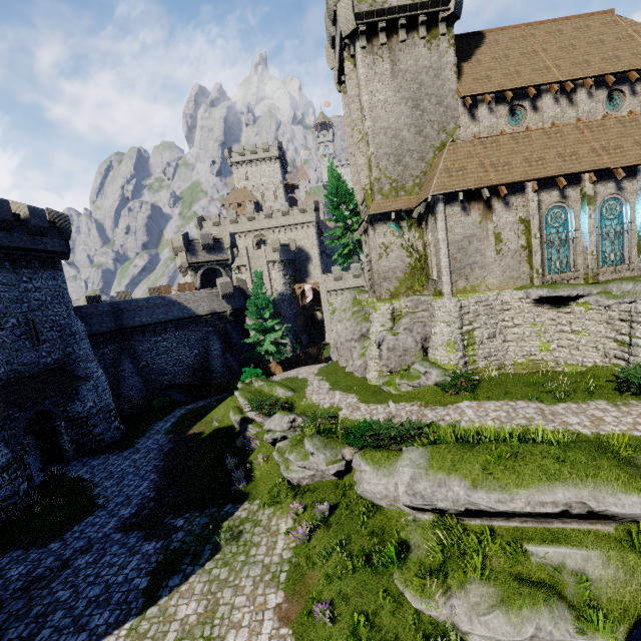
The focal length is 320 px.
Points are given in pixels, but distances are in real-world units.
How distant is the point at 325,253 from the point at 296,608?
7360 centimetres

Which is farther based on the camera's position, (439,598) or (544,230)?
(544,230)

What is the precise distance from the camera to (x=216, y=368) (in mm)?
33812

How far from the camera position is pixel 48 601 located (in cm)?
1091

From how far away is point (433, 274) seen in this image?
19406 millimetres

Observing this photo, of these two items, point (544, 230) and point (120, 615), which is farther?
point (544, 230)

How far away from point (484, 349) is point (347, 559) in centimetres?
1264

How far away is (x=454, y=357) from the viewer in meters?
17.3

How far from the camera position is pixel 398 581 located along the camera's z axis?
30.3 feet

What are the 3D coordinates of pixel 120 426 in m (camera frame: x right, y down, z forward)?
(-15.91, 8.41, 25.52)

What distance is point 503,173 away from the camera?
17328 mm

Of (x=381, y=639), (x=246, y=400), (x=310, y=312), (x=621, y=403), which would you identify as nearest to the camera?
(x=381, y=639)

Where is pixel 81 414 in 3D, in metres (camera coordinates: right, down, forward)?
(-17.00, 6.67, 22.81)

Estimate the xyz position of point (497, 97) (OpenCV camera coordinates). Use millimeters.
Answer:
(10876, -13711, 19719)

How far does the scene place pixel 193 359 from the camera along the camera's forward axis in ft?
111

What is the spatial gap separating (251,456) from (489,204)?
19251 millimetres

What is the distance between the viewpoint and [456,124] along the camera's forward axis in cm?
1995

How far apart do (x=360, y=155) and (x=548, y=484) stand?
2025cm

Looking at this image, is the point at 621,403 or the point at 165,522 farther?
the point at 165,522

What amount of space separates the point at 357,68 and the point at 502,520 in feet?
79.9

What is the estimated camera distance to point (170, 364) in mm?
32812

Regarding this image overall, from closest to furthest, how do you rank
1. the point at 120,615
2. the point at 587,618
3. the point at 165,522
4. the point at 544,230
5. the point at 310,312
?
the point at 587,618 → the point at 120,615 → the point at 165,522 → the point at 544,230 → the point at 310,312

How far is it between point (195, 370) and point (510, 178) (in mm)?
31551
